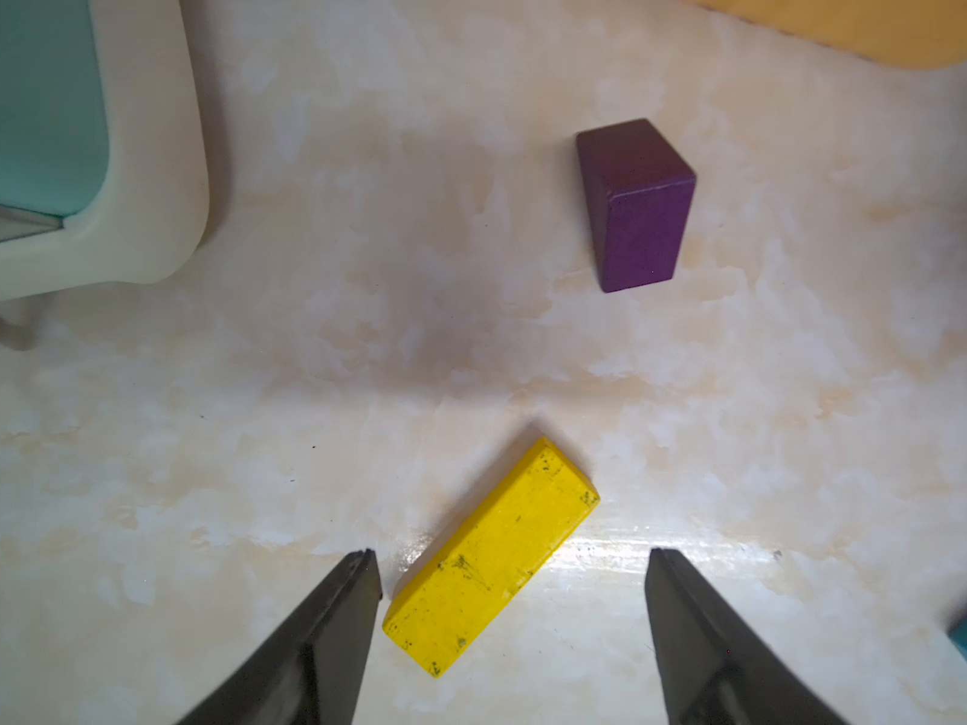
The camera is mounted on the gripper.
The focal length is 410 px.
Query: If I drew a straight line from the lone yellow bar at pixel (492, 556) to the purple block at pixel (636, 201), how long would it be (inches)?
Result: about 5.0 inches
